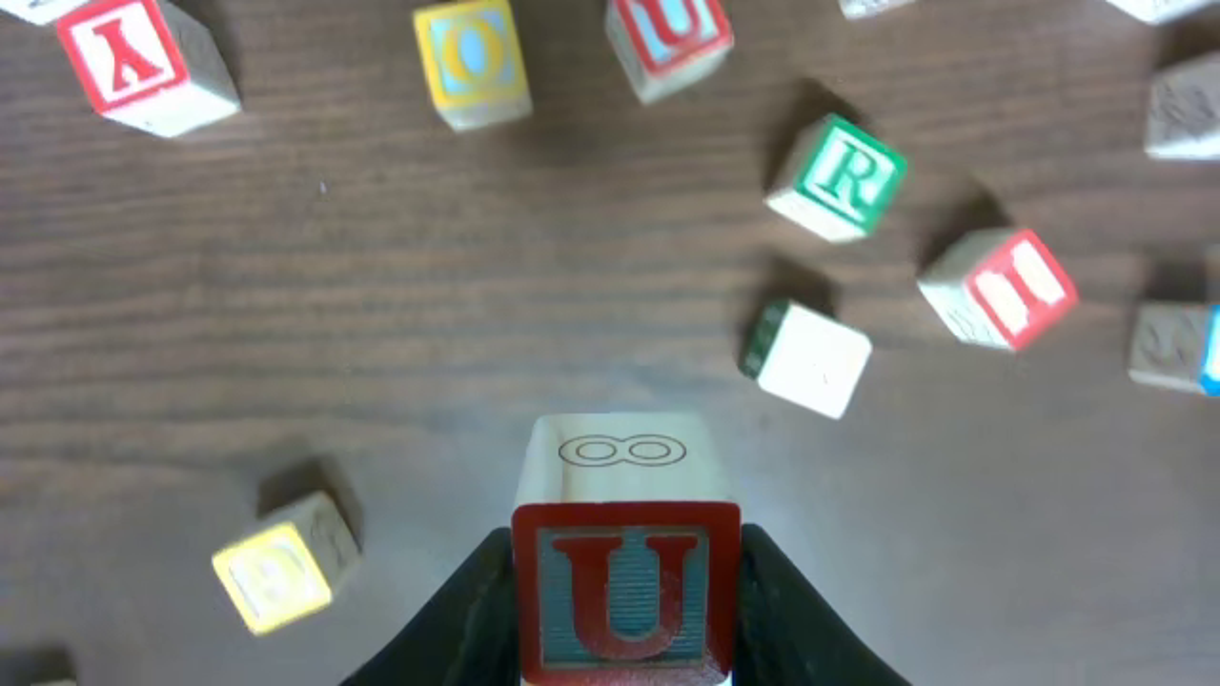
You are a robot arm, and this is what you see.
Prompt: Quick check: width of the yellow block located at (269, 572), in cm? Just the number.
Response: 3.0

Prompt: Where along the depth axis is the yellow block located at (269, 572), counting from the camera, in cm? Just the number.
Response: 20.4

